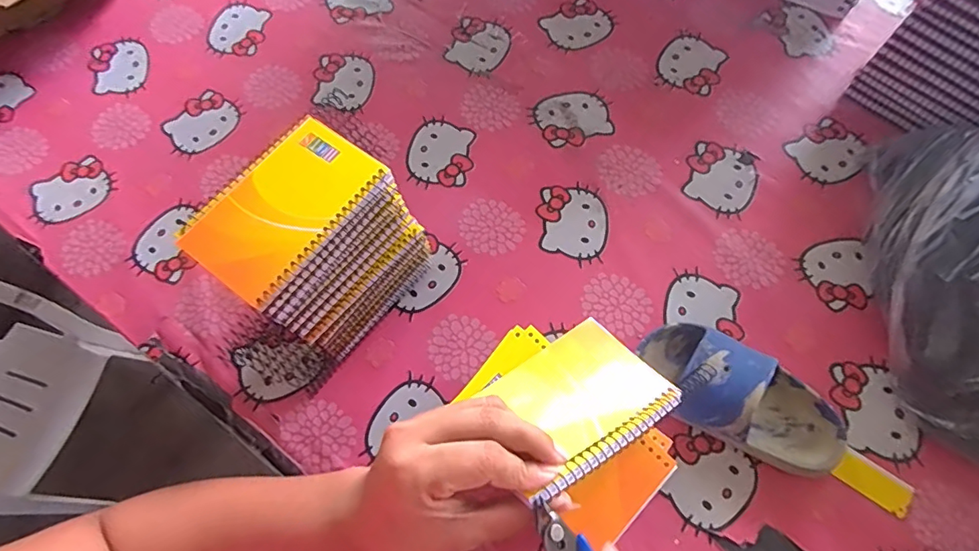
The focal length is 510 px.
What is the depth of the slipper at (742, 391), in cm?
42.6
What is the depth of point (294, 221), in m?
0.351
